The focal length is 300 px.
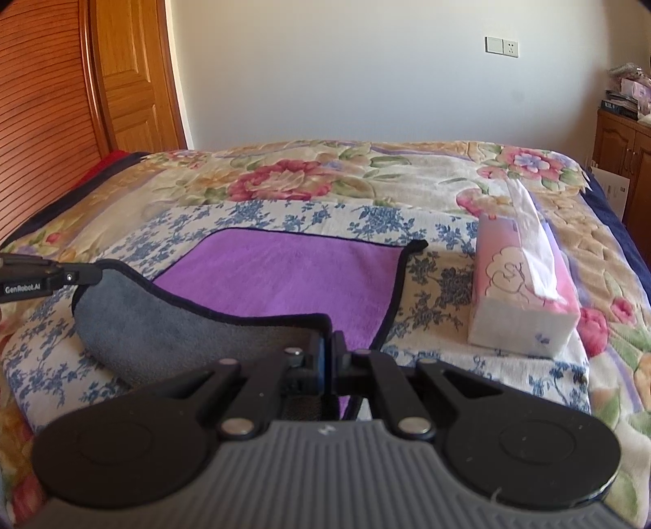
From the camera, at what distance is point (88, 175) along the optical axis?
2.386 ft

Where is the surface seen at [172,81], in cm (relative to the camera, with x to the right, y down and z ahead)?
(-99.6, -119.1, 147.4)

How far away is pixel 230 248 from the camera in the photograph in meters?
0.376

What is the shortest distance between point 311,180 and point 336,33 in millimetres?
1128

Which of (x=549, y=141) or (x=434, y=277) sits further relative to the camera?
(x=549, y=141)

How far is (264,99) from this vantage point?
4.916ft

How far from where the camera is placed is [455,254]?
1.099ft

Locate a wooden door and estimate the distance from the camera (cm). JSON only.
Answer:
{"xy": [126, 81], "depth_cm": 116.7}

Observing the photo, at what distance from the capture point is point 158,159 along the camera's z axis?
33.70 inches

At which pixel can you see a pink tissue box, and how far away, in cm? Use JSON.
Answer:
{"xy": [521, 301], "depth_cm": 18.5}

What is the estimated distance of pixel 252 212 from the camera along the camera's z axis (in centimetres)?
47.9

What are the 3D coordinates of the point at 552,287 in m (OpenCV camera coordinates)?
(0.164, 0.015, 0.174)

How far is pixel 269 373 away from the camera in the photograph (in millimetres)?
79

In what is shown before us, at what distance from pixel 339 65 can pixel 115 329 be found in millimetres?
1545

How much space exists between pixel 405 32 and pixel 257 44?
31.32 inches

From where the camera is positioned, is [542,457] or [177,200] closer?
[542,457]

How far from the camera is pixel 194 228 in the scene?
45.8 centimetres

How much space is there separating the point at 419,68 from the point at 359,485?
157.2 centimetres

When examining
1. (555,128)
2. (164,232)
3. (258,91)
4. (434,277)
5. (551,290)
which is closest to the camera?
(551,290)
